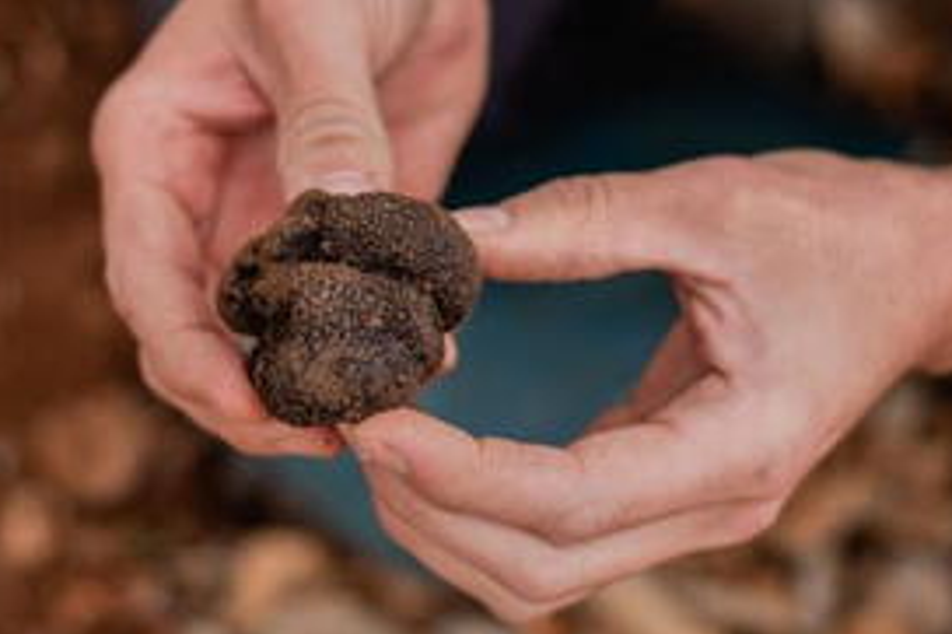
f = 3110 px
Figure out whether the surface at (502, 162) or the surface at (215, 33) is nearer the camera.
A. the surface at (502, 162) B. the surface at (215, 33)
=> B
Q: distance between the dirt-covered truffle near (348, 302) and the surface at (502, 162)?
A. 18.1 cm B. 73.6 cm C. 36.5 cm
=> C
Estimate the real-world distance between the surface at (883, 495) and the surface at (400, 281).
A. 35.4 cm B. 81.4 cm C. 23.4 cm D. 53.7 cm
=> A
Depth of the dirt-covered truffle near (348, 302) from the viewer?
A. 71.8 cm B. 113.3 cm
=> A
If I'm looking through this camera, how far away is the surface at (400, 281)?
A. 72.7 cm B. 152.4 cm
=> A
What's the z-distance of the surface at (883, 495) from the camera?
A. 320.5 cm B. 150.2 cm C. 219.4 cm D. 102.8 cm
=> D
